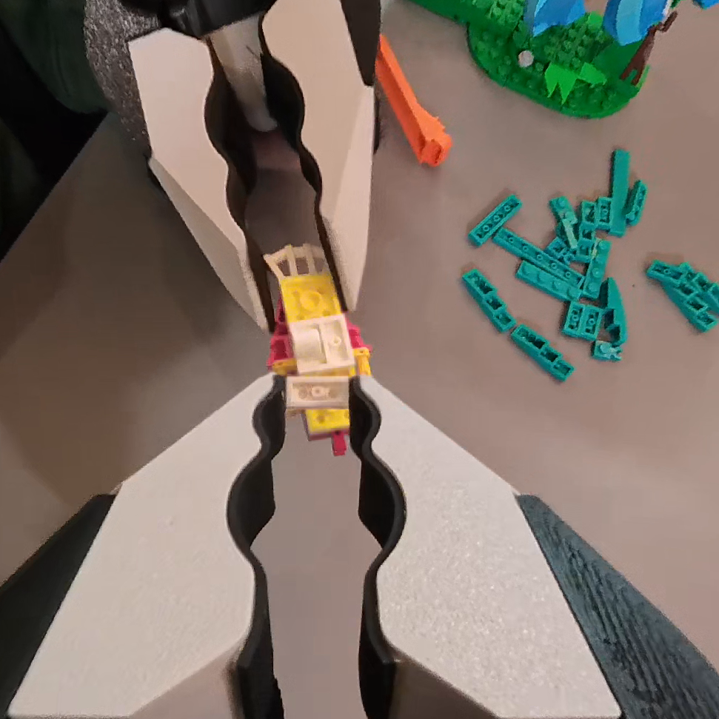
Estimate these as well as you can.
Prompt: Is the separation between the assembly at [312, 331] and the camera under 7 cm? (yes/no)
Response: no

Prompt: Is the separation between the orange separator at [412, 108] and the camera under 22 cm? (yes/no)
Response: no

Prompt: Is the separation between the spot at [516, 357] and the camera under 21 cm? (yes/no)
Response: no

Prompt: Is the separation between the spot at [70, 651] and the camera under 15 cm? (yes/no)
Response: yes

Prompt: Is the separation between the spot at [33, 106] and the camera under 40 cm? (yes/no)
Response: yes

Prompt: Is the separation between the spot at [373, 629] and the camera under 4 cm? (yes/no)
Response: no

